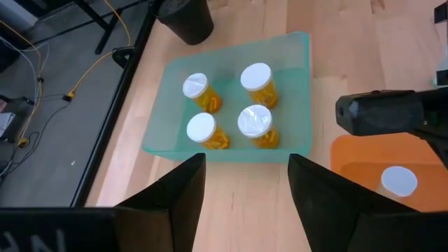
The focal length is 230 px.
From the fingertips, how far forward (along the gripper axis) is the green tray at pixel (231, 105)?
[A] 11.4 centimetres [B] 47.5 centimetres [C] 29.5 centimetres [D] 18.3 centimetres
C
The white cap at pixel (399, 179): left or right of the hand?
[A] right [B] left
A
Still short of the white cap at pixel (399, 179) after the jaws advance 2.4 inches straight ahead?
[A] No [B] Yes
B
